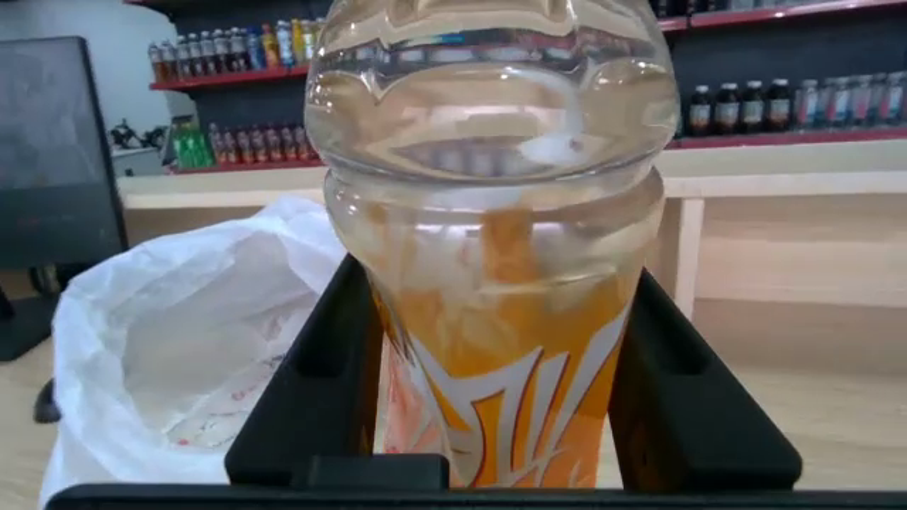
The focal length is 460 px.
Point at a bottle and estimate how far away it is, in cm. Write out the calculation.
Pixel: (700, 99)
Endpoints: (700, 85), (700, 135)
Size in the image = 135 - 85 = 50 px
Physical size ~ 18.4 cm
Distance = focal length * physical size / size in the image = 460 * 18.4 / 50 = 169.3 cm
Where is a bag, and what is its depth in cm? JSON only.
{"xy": [180, 318], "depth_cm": 54.0}
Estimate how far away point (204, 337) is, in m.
0.559
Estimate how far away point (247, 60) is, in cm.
190.4
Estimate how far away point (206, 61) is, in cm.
188.2
